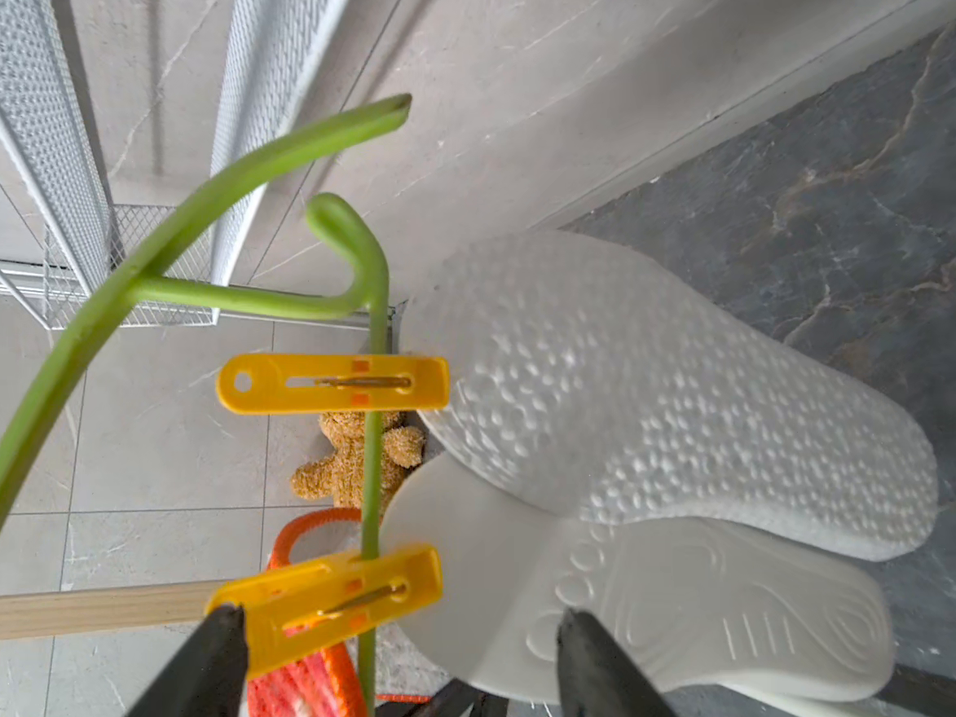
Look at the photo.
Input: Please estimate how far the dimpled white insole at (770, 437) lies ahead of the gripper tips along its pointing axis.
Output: approx. 5.1 cm
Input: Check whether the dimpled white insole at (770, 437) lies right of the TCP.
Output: yep
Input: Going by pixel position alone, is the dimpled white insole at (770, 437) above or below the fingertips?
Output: above
